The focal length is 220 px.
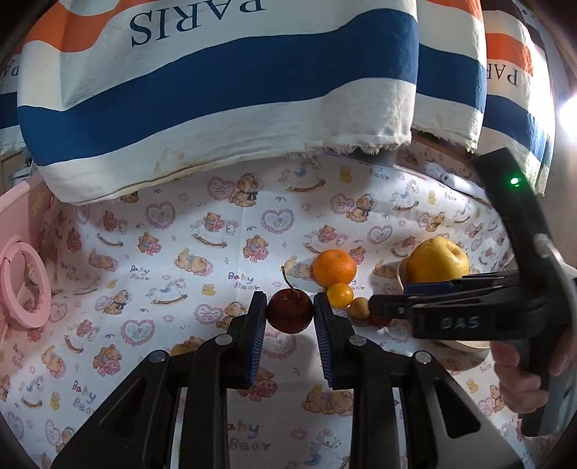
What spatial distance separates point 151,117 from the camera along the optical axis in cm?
13.3

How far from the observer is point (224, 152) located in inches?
6.22

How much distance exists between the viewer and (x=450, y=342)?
165 mm

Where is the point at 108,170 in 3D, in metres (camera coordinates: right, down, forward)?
(-0.148, -0.058, 0.132)

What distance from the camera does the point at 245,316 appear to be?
0.101 meters

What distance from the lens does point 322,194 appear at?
9.21 inches

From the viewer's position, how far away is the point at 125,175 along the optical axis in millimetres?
140

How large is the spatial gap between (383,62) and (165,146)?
17.0cm

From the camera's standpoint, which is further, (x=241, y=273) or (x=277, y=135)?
(x=241, y=273)

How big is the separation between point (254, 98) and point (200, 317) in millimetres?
198

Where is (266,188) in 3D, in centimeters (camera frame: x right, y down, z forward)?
(-2.2, -5.4, 22.4)

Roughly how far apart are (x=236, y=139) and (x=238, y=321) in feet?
0.428

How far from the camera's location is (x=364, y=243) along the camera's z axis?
0.276 metres

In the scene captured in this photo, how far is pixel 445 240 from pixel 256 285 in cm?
25.2

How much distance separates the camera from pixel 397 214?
255 millimetres

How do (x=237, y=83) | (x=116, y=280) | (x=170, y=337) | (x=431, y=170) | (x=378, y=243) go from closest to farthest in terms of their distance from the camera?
(x=237, y=83) < (x=170, y=337) < (x=116, y=280) < (x=378, y=243) < (x=431, y=170)

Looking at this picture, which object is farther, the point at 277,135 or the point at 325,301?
the point at 277,135

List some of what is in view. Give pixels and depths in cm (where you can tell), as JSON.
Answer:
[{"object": "baby-bear print cloth", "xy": [202, 231], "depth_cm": 23.9}, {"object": "pink ring", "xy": [23, 281]}]
